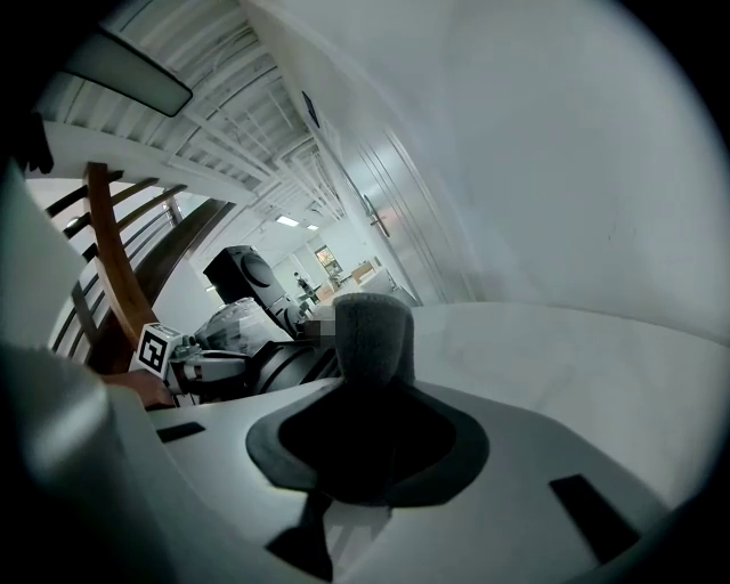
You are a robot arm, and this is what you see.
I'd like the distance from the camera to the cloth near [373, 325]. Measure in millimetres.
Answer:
90 millimetres
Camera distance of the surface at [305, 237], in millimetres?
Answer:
4207 millimetres
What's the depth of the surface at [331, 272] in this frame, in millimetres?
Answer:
4576 millimetres
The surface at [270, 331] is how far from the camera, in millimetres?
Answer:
1332 millimetres
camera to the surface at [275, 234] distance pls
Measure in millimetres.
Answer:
3794 millimetres
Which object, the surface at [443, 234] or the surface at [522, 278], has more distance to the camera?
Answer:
The surface at [443, 234]
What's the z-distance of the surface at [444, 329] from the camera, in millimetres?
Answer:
201 millimetres
